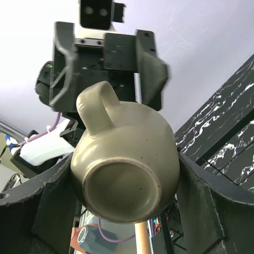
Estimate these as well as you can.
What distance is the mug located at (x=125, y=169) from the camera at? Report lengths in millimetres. ~98mm
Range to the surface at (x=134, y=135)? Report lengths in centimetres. ~10.3cm
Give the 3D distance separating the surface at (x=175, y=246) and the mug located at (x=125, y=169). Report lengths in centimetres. ~46.4cm
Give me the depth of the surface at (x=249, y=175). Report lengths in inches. ~16.8in
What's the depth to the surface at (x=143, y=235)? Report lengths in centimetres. ~29.3cm
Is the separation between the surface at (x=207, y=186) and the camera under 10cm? Yep
